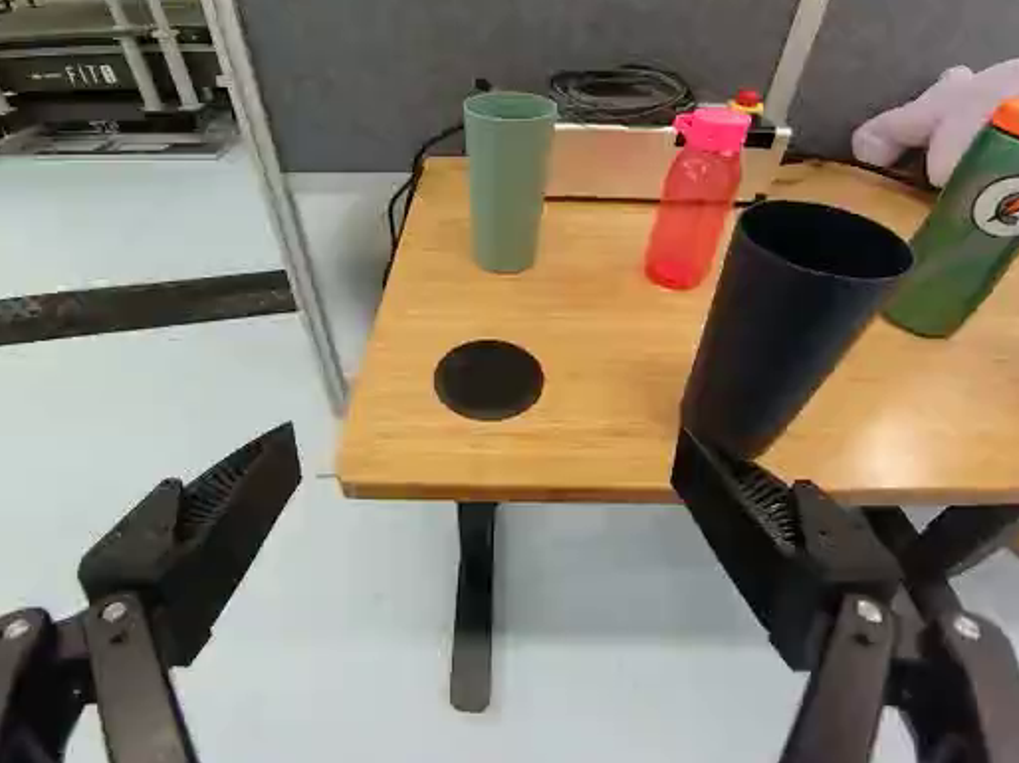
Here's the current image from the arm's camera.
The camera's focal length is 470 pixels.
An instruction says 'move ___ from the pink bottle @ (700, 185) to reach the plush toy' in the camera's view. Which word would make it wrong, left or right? left
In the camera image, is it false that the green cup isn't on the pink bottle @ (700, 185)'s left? yes
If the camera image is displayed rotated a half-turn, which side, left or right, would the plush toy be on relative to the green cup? left
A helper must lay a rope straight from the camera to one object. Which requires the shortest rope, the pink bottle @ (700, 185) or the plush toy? the pink bottle
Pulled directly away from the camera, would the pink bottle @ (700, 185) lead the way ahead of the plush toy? no
